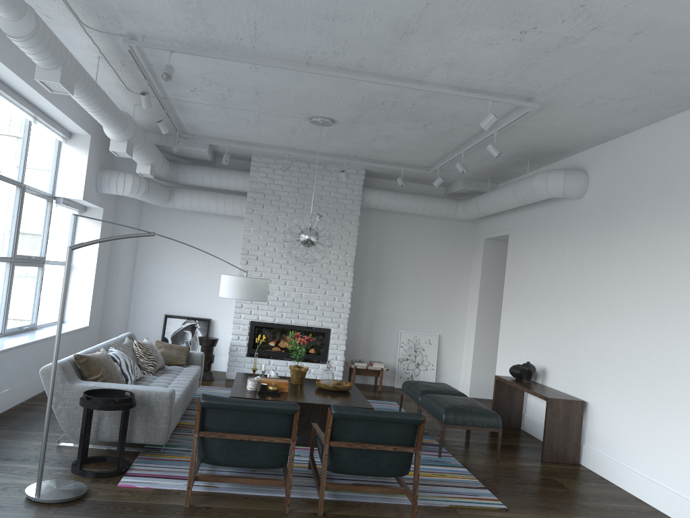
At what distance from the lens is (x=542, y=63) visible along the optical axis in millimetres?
4292

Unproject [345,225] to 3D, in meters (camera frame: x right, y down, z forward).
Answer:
(0.00, -0.49, 8.75)

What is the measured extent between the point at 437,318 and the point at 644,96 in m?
5.36

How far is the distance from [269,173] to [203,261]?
1.70 metres

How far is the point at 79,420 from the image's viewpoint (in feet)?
14.6

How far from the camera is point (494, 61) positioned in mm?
4348

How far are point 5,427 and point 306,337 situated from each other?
281 cm

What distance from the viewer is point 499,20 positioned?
3715mm

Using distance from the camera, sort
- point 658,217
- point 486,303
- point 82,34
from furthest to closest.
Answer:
point 486,303 → point 658,217 → point 82,34

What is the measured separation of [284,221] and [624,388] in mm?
5022

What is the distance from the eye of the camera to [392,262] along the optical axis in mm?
9431

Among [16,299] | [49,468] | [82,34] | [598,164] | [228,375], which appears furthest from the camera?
[16,299]

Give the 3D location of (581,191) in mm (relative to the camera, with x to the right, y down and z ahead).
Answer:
(2518, -720, 6352)

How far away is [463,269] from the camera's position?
9.58m

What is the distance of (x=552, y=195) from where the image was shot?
6497mm

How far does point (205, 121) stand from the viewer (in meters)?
7.01

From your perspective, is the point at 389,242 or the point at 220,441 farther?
the point at 389,242

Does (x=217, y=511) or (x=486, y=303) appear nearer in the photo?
(x=217, y=511)

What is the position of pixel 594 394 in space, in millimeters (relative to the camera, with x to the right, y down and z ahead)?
(2413, 1312, 5775)

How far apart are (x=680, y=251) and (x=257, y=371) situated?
567cm

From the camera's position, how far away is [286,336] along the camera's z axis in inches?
338

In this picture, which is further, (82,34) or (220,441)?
(82,34)

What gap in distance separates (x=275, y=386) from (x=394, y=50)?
3.17 metres
